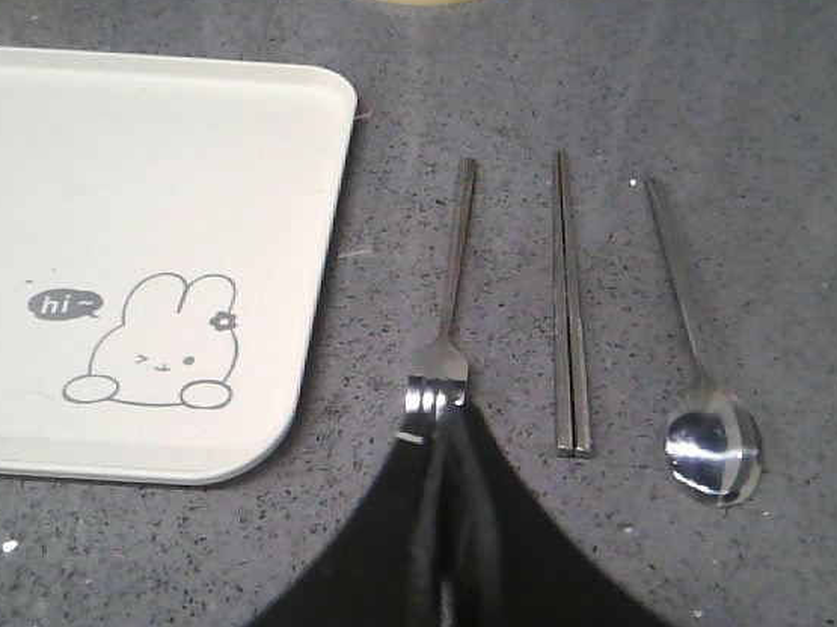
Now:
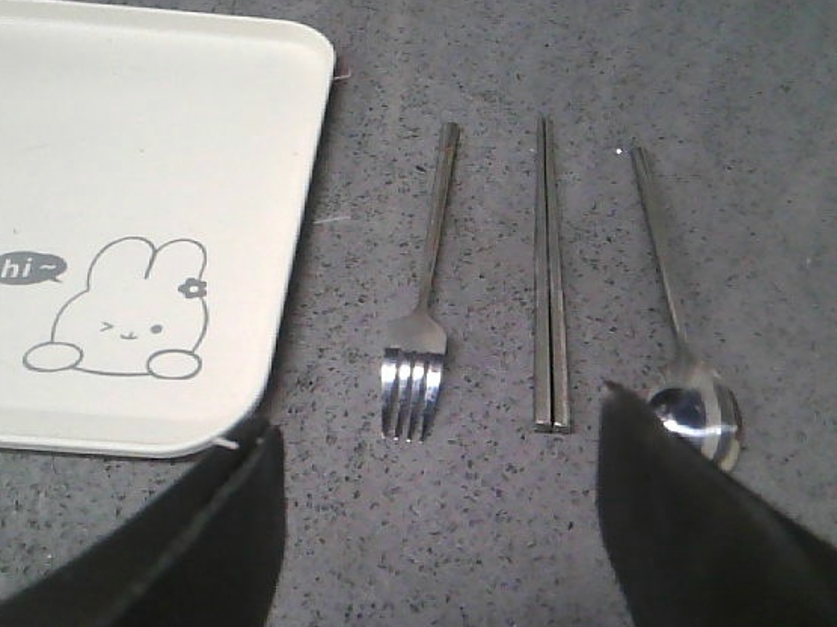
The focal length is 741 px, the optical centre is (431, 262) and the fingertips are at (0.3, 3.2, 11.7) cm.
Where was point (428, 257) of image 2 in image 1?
[449, 287]
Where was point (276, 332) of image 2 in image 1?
[304, 362]
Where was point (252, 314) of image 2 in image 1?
[280, 345]
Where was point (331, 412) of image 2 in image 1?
[357, 439]
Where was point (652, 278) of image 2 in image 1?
[669, 304]
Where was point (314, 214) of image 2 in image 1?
[338, 248]
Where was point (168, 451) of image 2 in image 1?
[201, 478]
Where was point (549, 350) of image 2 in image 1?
[569, 376]
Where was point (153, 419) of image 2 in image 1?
[186, 448]
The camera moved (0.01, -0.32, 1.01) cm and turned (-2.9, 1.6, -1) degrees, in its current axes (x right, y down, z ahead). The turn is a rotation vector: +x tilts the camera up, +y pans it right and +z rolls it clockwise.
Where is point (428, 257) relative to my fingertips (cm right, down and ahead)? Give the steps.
Match in image 1: (449, 287)
Lens distortion: small
Without the rotation = (449, 287) rotated by (2.9, -1.6, 1) degrees = (428, 250)
Shift in y = 250 - 257 = -7 px, too small to triangulate
Depth ≈ 33.7 cm
Right of the camera = (x - centre x) · depth / focal length = (428 - 431) · 33.7 / 741 = -0.1 cm
Down from the camera = (y - centre y) · depth / focal length = (257 - 262) · 33.7 / 741 = -0.2 cm
Offset = (right, down, depth) - fingertips = (-0.1, -0.2, 33.7) - (0.3, 3.2, 11.7) = (-0.4, -3.4, 22.0) cm
Between the fingers? no
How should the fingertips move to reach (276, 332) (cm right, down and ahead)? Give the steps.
Match in image 1: (304, 362)
Lens distortion: small
Without the rotation = (304, 362) rotated by (2.9, -1.6, 1) degrees = (282, 322)
Shift in y = 322 - 332 = -10 px
Pixels from centre = 322 - 262 = 60 px
Depth = (focal length · move down - pixels from centre · move ahead) / shift = (741 · (-0.32) - 60 · 1.01) / (-10) = (-237.12 - 60.6) / (-10) = -297.72 / (-10) = 29.8 cm
Right of the camera = (x - centre x) · depth / focal length = (276 - 431) · 29.8 / 741 = -6.2 cm
Down from the camera = (y - centre y) · depth / focal length = (332 - 262) · 29.8 / 741 = 2.8 cm
Offset = (right, down, depth) - fingertips = (-6.2, 2.8, 29.8) - (0.3, 3.2, 11.7) = (-6.5, -0.4, 18.1) cm
Between the fingers? no
